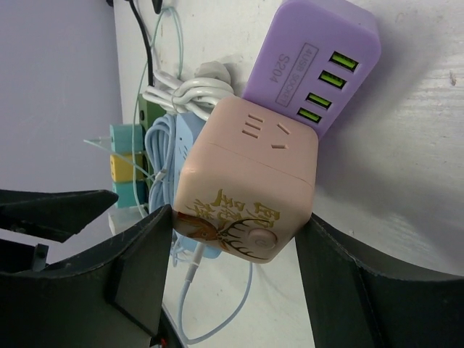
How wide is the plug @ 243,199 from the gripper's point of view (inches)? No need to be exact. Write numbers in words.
two inches
